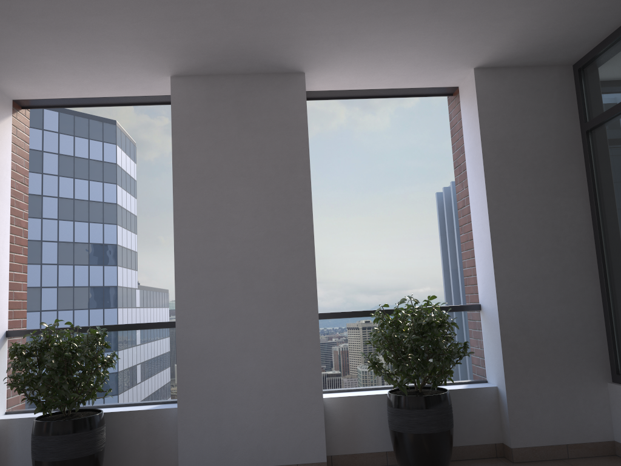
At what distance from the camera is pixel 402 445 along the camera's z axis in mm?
3500

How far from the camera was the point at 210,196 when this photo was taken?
388 centimetres

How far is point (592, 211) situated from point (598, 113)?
72 centimetres

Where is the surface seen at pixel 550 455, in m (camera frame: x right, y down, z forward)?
(1.69, 1.56, 3.77)

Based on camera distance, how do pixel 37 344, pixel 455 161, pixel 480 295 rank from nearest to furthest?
pixel 37 344, pixel 480 295, pixel 455 161

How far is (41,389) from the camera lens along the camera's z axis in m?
3.25

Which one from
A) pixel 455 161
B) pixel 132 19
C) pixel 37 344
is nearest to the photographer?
pixel 132 19

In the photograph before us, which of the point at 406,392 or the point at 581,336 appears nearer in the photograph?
the point at 406,392

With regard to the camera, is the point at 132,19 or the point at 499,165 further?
the point at 499,165

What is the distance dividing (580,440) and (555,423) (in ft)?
0.67

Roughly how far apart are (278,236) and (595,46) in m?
2.67

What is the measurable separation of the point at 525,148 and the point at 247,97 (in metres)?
2.13

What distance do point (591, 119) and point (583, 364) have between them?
1803 mm

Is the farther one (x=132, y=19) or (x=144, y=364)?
(x=144, y=364)

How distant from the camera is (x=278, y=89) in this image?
402cm

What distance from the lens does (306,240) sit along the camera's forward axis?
12.7ft

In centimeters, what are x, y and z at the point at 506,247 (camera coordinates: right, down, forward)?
(144, 10, 396)

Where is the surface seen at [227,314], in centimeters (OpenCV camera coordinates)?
(-59, 57, 378)

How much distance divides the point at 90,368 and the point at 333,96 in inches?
110

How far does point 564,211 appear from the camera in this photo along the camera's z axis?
4.02m

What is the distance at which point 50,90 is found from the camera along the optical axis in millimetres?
4118

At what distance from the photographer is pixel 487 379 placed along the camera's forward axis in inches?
164

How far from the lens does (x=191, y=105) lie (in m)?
3.97
